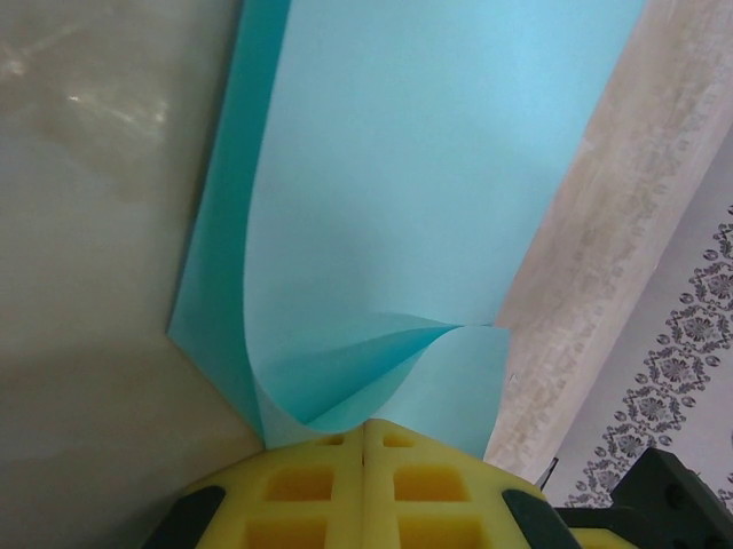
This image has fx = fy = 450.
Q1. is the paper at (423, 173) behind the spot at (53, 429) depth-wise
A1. yes

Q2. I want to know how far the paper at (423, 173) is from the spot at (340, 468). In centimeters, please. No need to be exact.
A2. approx. 5 cm

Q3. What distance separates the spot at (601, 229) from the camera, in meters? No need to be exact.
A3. approx. 0.20 m

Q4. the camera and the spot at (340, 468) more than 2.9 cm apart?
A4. yes

